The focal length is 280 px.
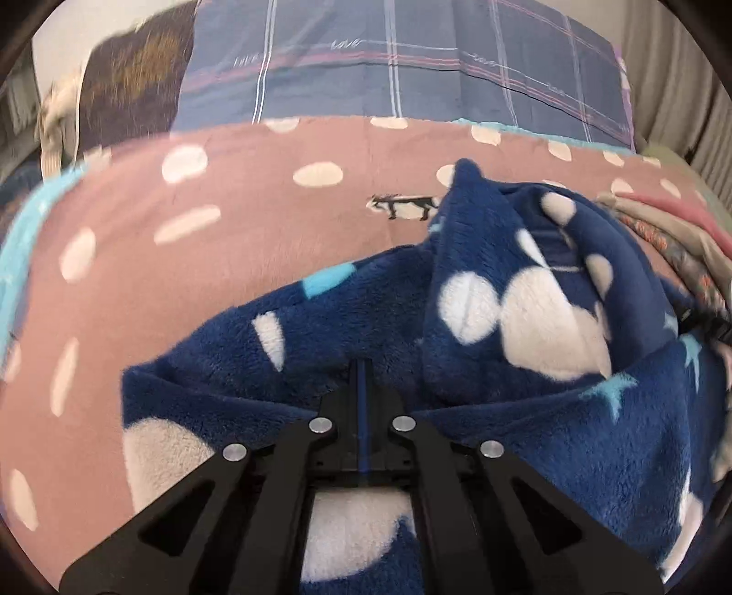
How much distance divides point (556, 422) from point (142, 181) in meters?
0.461

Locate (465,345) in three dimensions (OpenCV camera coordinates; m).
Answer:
(0.035, 0.016, 0.091)

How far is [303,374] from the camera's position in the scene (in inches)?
3.75

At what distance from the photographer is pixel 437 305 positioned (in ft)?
0.318

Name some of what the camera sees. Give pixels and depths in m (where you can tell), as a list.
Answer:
- pink blanket (238,256)
- blue plaid pillow (412,64): 0.483 m

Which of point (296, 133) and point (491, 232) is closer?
point (491, 232)

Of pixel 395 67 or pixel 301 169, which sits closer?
pixel 301 169

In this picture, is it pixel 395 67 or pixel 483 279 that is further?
pixel 395 67

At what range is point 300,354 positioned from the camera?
3.81 inches

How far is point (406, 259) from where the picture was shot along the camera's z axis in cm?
11.5

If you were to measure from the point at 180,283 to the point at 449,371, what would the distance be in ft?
0.527

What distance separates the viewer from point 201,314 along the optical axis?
0.135 meters

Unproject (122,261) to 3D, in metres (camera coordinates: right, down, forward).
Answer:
(-0.210, -0.032, 0.178)

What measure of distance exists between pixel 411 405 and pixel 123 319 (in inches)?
7.20

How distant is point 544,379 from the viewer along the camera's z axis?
8.7 cm

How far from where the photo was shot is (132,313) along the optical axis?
13.9 centimetres

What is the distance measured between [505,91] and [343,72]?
16.04 inches

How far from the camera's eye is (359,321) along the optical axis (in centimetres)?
10.4
